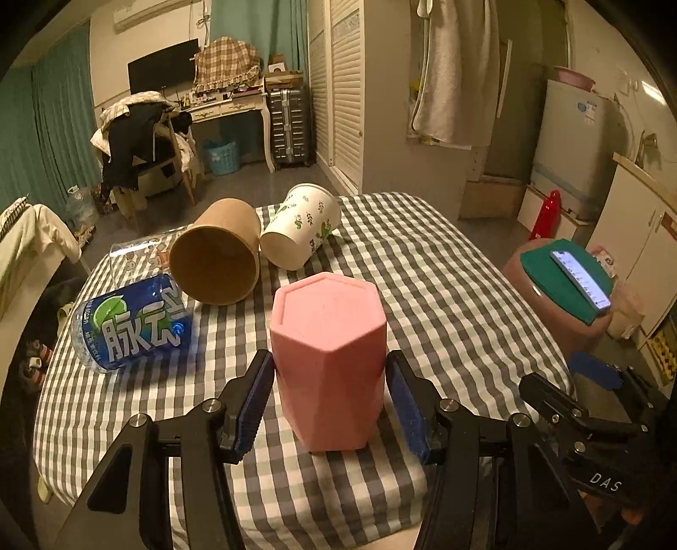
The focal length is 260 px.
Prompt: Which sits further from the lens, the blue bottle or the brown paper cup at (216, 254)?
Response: brown paper cup

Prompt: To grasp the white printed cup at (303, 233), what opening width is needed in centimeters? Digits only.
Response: 5.8

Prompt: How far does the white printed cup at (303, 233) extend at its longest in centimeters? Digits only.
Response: 10.1

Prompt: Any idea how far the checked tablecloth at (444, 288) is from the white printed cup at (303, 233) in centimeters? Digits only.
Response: 15.4

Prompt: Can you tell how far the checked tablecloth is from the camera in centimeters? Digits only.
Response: 25.0

